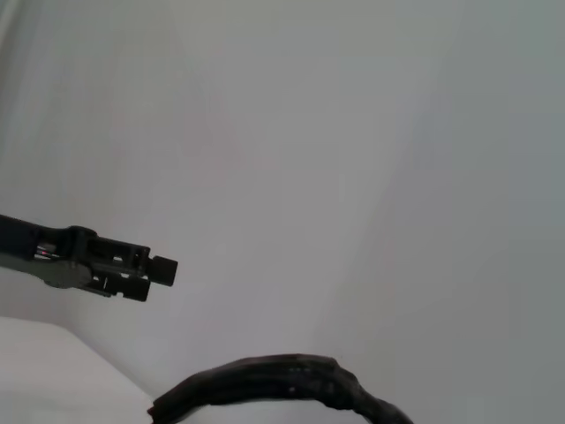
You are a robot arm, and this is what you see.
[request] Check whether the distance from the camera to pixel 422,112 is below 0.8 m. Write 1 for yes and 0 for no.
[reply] 1
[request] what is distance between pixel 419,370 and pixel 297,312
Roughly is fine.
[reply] around 14 cm
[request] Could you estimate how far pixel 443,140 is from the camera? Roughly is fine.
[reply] around 50 cm
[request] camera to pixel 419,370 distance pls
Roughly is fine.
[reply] around 46 cm
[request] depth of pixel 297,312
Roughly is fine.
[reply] around 54 cm
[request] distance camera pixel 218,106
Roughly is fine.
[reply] around 67 cm
